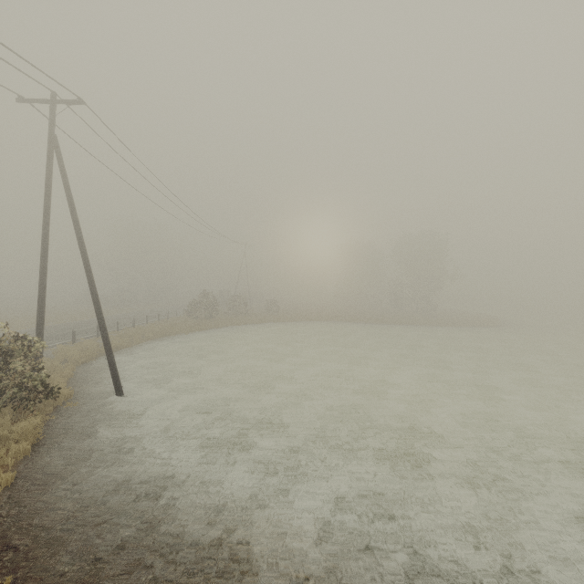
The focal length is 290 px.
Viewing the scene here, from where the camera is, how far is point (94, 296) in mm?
12094

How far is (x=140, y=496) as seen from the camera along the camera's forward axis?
21.3 feet

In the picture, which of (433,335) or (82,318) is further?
(82,318)

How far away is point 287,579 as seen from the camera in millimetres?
4766

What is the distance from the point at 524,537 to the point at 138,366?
17.2 metres

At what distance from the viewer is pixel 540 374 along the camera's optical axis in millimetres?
17875

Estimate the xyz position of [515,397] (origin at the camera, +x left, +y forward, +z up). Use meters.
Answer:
(-10.67, 13.97, -5.04)

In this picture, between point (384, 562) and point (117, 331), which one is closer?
point (384, 562)

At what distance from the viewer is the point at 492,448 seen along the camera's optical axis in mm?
9336

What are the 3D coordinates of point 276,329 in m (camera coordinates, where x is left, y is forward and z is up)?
(1.76, 32.22, -4.18)

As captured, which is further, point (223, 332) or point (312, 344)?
point (223, 332)

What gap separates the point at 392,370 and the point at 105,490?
15182 mm

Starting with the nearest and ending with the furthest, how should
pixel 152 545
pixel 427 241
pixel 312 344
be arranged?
1. pixel 152 545
2. pixel 312 344
3. pixel 427 241

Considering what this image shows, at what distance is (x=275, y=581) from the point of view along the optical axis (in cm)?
473

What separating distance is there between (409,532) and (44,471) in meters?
8.59

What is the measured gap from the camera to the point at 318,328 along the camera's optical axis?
33.7 metres

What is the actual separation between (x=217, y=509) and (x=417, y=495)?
4.65 meters

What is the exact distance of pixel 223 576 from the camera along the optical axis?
4.78 meters

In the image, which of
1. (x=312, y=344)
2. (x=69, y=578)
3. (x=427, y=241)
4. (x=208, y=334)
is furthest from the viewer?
(x=427, y=241)

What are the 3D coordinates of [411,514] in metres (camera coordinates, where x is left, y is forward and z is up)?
(-2.61, 6.36, -4.84)

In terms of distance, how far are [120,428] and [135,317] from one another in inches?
1147
